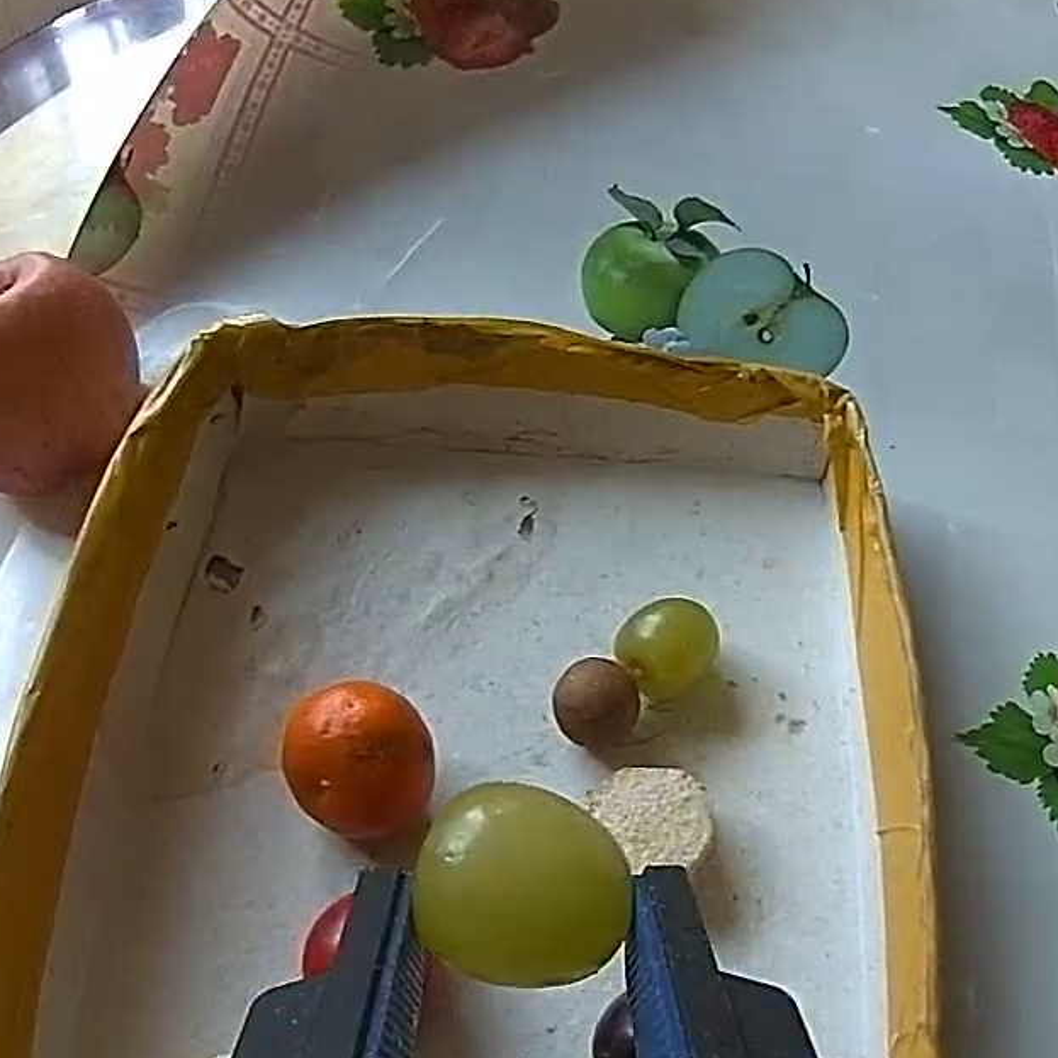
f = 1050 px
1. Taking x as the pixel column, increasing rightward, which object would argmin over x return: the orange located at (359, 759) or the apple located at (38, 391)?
the apple
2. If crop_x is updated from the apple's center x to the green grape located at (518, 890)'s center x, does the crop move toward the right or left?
right
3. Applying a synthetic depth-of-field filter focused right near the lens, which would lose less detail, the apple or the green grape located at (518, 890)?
the green grape
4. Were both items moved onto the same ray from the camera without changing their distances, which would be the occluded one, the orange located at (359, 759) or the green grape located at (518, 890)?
the orange
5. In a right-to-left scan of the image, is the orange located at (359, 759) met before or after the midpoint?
after
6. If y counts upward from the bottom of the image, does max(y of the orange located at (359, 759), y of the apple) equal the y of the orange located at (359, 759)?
no
